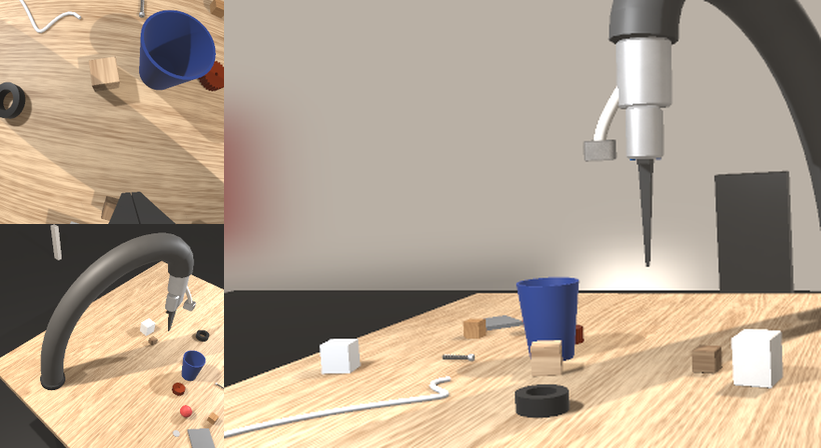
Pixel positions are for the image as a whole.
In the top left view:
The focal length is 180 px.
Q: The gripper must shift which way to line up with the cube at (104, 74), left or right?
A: Left.
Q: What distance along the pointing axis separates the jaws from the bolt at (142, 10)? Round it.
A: 12cm.
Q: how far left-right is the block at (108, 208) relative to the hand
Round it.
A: 2cm to the left.
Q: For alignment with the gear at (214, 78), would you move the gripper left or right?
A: Right.
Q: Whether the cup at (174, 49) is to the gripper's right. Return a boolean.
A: True
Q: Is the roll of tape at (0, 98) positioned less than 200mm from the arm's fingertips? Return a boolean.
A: False
